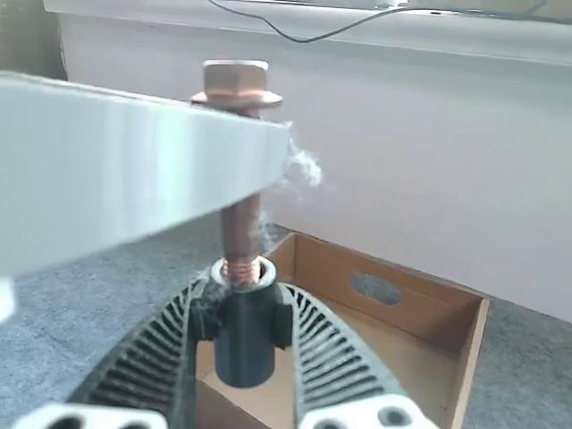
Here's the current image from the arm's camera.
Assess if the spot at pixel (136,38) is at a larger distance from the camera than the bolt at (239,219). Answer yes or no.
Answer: yes
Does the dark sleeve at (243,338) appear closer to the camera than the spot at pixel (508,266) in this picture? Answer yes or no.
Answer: yes
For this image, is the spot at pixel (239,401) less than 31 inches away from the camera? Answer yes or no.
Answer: yes
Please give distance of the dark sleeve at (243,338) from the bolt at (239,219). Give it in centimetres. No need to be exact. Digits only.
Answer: 4
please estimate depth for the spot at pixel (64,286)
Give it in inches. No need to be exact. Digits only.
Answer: 17
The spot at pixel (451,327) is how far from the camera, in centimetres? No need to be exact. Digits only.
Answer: 37
